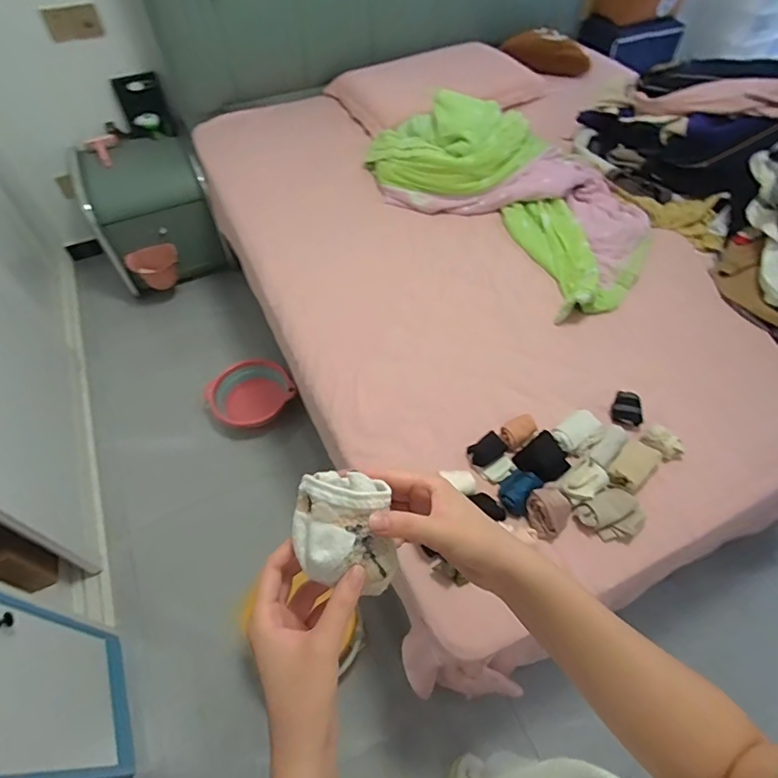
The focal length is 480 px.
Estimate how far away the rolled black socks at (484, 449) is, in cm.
97.3
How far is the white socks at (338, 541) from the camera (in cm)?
32.9
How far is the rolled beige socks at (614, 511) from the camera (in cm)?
88.4
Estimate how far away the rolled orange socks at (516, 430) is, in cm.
98.9
